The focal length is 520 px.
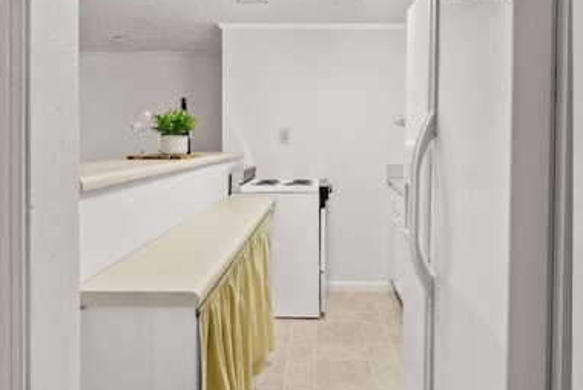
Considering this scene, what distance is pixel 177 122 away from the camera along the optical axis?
3060 mm

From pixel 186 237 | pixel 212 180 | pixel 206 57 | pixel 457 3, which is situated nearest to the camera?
pixel 457 3

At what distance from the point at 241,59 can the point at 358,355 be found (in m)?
2.68

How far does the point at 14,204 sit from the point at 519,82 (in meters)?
0.71

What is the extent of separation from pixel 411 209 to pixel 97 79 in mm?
5112

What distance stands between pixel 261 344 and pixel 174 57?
3.75 meters

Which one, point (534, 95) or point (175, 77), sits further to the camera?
point (175, 77)

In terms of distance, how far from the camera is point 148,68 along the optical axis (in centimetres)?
563

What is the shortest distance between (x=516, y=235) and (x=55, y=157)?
2.22 ft

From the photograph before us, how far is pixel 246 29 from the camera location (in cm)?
450

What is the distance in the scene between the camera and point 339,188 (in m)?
4.60

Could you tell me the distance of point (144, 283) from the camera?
1478 mm

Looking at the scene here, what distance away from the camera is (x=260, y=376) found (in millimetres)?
2892

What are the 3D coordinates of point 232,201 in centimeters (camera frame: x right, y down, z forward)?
(-40, 4, 361)

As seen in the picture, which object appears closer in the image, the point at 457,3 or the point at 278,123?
the point at 457,3

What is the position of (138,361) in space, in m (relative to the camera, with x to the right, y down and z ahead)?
(-0.39, 0.42, 1.40)

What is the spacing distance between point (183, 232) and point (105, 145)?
12.4ft

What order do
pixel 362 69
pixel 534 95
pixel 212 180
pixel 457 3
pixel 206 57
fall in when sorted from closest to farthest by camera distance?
pixel 534 95
pixel 457 3
pixel 212 180
pixel 362 69
pixel 206 57

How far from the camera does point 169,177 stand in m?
2.47

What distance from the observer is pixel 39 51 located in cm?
60

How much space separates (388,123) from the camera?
14.8 feet

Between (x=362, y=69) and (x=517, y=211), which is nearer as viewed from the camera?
(x=517, y=211)

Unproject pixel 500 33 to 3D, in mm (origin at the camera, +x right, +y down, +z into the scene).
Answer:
(348, -269, 834)
